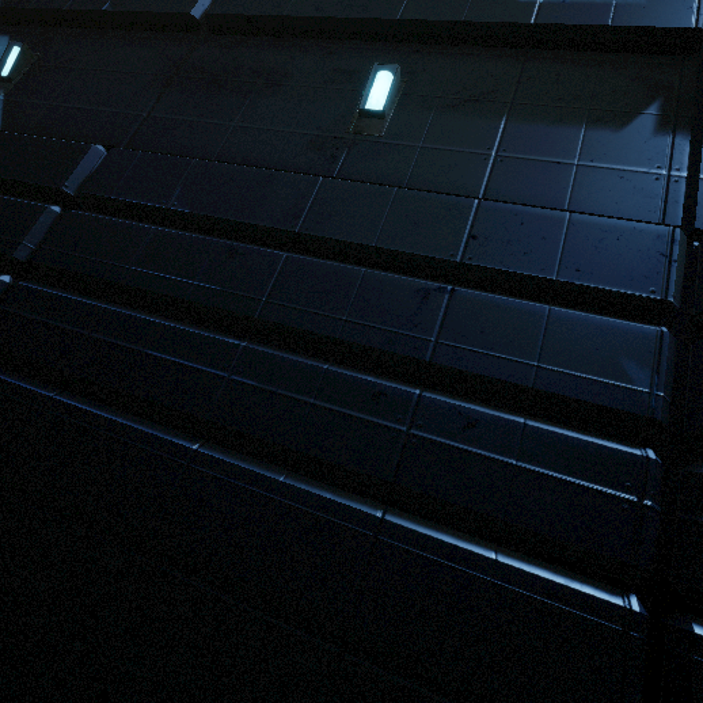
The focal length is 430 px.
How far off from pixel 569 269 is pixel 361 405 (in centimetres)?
196

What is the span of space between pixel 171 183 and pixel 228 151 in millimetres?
825

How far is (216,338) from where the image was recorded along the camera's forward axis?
12.1ft

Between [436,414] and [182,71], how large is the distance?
572 centimetres

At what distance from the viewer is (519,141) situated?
443 cm

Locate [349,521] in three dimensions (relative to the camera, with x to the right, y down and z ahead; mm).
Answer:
(-17, 1161, 2911)

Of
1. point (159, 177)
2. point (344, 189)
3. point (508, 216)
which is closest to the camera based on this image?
point (508, 216)

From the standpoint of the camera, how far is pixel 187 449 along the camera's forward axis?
130 inches

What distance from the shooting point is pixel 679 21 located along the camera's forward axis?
4.51m

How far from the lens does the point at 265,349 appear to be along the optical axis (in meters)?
3.61

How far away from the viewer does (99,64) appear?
20.4 feet

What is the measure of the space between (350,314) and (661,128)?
3.49 m

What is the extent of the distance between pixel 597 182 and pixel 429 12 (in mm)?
2951

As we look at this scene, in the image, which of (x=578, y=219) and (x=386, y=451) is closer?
(x=386, y=451)

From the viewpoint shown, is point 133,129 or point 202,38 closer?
point 133,129

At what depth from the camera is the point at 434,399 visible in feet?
10.5

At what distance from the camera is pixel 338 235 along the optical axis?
13.1 feet

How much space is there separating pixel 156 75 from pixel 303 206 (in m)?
3.58

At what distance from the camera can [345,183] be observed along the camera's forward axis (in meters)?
4.24

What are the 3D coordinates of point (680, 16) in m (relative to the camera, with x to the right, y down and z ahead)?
(3.28, -3.33, 4.54)

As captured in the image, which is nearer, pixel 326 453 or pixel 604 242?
pixel 326 453

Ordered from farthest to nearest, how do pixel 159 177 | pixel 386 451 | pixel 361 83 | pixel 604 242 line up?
pixel 361 83, pixel 159 177, pixel 604 242, pixel 386 451

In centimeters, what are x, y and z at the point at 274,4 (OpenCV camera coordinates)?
(-100, -449, 577)
